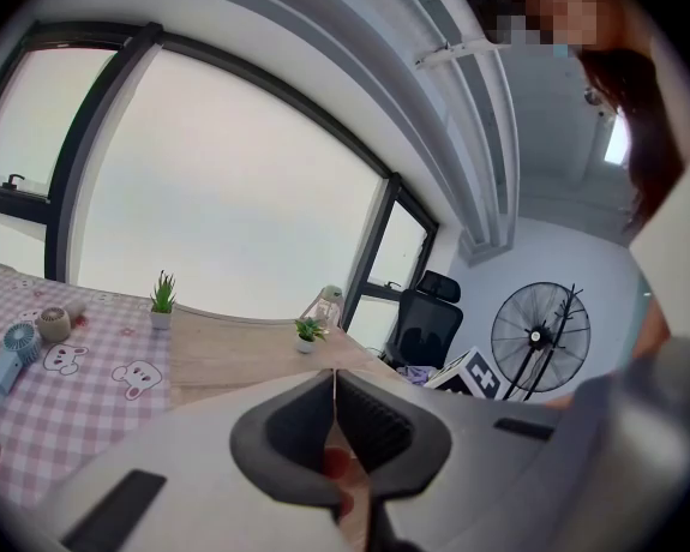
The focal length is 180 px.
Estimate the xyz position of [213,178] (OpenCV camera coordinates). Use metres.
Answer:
(-0.573, -0.438, 0.630)

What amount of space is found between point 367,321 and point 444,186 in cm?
129.8

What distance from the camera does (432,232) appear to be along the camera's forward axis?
183.4 centimetres

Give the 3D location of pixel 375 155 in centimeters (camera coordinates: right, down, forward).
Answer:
(20.9, -81.2, 109.3)

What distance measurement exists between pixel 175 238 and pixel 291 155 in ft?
2.251

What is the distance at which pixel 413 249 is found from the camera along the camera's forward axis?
1.784 metres

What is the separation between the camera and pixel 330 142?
3.076ft

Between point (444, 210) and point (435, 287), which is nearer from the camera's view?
point (435, 287)

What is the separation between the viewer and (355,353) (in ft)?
1.988

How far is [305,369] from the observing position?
422 millimetres

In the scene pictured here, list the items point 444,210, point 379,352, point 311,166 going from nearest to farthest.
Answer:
point 311,166
point 444,210
point 379,352

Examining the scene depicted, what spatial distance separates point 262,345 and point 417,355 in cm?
113.1

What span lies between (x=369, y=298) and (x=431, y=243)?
972 millimetres

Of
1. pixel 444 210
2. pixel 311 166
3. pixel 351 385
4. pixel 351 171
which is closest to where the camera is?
pixel 351 385

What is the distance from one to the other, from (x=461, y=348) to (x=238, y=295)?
2722 millimetres

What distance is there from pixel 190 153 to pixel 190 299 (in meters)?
0.665

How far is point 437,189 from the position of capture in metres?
1.213

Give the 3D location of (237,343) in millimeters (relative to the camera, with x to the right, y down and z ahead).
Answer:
(-278, 176, 406)

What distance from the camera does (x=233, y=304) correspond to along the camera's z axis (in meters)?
0.833

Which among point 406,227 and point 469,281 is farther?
point 469,281

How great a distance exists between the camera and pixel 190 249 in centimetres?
64.5

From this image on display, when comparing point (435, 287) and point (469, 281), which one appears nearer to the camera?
point (435, 287)

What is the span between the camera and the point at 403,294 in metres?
1.236
